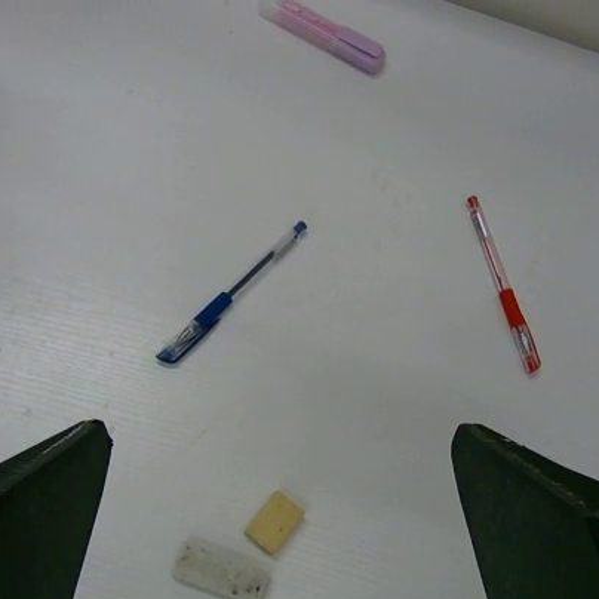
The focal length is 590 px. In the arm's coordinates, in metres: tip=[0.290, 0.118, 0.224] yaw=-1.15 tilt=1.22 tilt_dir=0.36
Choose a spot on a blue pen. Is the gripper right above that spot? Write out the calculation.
Blue pen: at (211, 315)
Spot straight below the gripper: (225, 515)
Error right in the image ≈ -0.014 m
Error up in the image ≈ 0.130 m
Image right, in the arm's axes = (cos(yaw), sin(yaw)) = (cos(-1.15), sin(-1.15)) = (0.408, -0.913)
Image up, in the arm's axes = (-sin(yaw), cos(yaw)) = (0.913, 0.408)
Move = error right * image right + error up * image up = -0.014 * (0.408, -0.913) + 0.130 * (0.913, 0.408) = (0.113, 0.066) m
Goal = tip + move = (0.290, 0.118) + (0.113, 0.066) = (0.403, 0.184) m
Length of the move = sqrt(0.113^2 + 0.066^2) = 0.131 m
Lined up (within 0.02 m)? 0.131 >= 0.02, so no
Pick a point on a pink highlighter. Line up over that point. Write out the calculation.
Pink highlighter: at (359, 51)
Spot straight below the gripper: (225, 515)
Error right in the image ≈ 0.099 m
Error up in the image ≈ 0.376 m
Image right, in the arm's axes = (cos(yaw), sin(yaw)) = (cos(-1.15), sin(-1.15)) = (0.408, -0.913)
Image up, in the arm's axes = (-sin(yaw), cos(yaw)) = (0.913, 0.408)
Move = error right * image right + error up * image up = 0.099 * (0.408, -0.913) + 0.376 * (0.913, 0.408) = (0.384, 0.063) m
Goal = tip + move = (0.290, 0.118) + (0.384, 0.063) = (0.674, 0.181) m
Length of the move = sqrt(0.384^2 + 0.063^2) = 0.389 m
Lined up already (within 0.02 m)? 0.389 >= 0.02, so no
